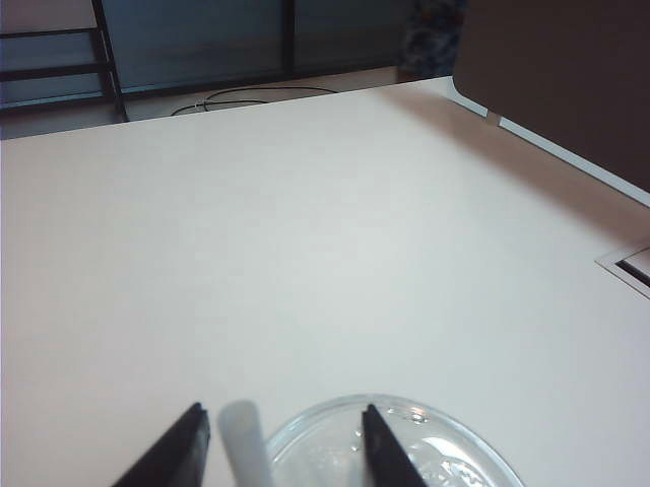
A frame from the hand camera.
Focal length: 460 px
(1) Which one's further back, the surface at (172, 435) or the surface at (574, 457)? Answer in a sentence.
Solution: Checking the surface at (172, 435) against the surface at (574, 457), the farther from the camera turns out to be the surface at (574, 457).
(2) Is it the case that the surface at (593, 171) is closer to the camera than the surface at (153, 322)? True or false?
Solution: false
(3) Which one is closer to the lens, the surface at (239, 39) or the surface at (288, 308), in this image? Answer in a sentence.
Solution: Between the surface at (239, 39) and the surface at (288, 308), the lens is nearest to the surface at (288, 308).
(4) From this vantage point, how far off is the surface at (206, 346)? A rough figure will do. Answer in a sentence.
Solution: In this image, the depth of the surface at (206, 346) is roughly 14 in.
